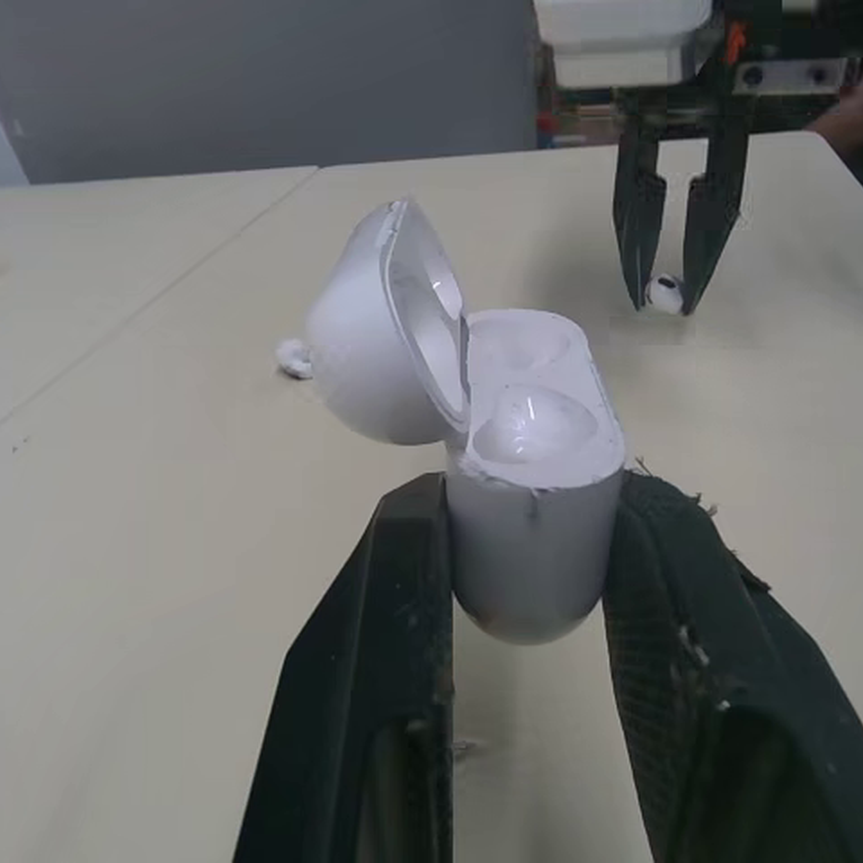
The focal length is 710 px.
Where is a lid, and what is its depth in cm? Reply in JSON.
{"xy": [387, 337], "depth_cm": 7.5}
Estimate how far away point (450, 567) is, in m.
0.084
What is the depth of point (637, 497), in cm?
8.1
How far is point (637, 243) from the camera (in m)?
0.269
